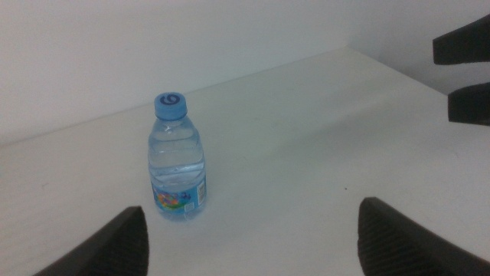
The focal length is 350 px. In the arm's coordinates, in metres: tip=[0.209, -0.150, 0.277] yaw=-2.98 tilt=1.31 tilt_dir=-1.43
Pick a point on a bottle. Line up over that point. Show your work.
Bottle: pixel (176, 153)
Going straight down, the gripper lands: below the picture
Error right in the picture ~ -0.068 m
Error up in the picture ~ 0.215 m
Picture right, in the arm's axes = (cos(yaw), sin(yaw)) = (cos(-2.98), sin(-2.98)) = (-0.987, -0.161)
Picture up, in the arm's axes = (-sin(yaw), cos(yaw)) = (0.161, -0.987)
Move = error right * picture right + error up * picture up = -0.068 * (-0.987, -0.161) + 0.215 * (0.161, -0.987) = (0.102, -0.201) m
Goal = tip + move = (0.209, -0.150) + (0.102, -0.201) = (0.311, -0.351) m
Length of the move = sqrt(0.102**2 + (-0.201)**2) = 0.225 m
Lined up before the move (within 0.02 m)? 0.225 >= 0.02, so no
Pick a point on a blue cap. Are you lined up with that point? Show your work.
Blue cap: pixel (171, 106)
Going straight down, the gripper lands: below the picture
Error right in the picture ~ -0.072 m
Error up in the picture ~ 0.224 m
Picture right, in the arm's axes = (cos(yaw), sin(yaw)) = (cos(-2.98), sin(-2.98)) = (-0.987, -0.161)
Picture up, in the arm's axes = (-sin(yaw), cos(yaw)) = (0.161, -0.987)
Move = error right * picture right + error up * picture up = -0.072 * (-0.987, -0.161) + 0.224 * (0.161, -0.987) = (0.107, -0.209) m
Goal = tip + move = (0.209, -0.150) + (0.107, -0.209) = (0.316, -0.359) m
Length of the move = sqrt(0.107**2 + (-0.209)**2) = 0.235 m
Lined up (within 0.02 m)? 0.235 >= 0.02, so no
